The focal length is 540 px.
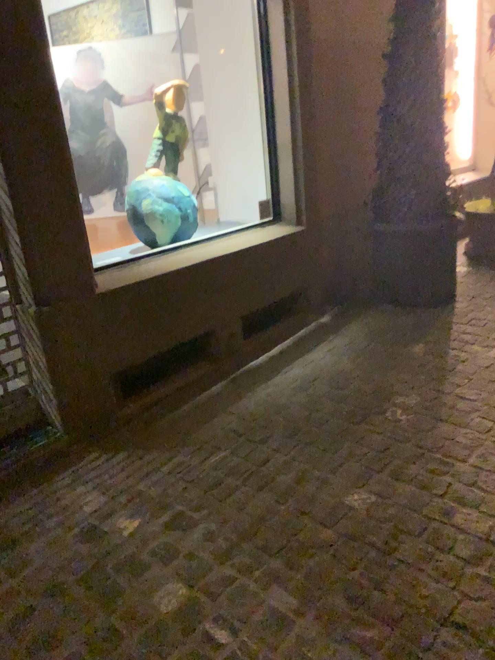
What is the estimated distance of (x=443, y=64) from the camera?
3.13 meters

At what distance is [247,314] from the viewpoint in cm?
330

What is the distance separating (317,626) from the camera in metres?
1.45

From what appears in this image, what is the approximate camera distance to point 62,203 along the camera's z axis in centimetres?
212

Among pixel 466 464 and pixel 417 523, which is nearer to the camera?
pixel 417 523

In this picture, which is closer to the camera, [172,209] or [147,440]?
[147,440]

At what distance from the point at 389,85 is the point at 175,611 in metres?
2.96

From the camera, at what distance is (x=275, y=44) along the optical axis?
3.09m

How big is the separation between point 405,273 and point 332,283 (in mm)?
530

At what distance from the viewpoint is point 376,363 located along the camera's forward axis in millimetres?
2787

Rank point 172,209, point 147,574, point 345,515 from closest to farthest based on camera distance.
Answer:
1. point 147,574
2. point 345,515
3. point 172,209

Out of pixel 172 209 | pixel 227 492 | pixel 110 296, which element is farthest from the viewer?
pixel 172 209

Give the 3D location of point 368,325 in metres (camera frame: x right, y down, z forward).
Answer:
(0.74, 0.01, 3.26)

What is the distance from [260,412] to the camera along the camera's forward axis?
8.10ft

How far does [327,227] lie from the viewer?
3641mm

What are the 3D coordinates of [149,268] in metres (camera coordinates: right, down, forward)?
(-0.46, -0.26, 2.56)

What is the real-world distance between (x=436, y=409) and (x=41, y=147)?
192 cm

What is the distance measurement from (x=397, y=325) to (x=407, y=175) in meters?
0.90

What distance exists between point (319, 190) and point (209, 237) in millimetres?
919

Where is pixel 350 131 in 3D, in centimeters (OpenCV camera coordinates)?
(67, -123, 347)

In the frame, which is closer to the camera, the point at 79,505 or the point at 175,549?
the point at 175,549

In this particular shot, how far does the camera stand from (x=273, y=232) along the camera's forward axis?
10.7 feet

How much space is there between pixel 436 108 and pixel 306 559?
259 cm
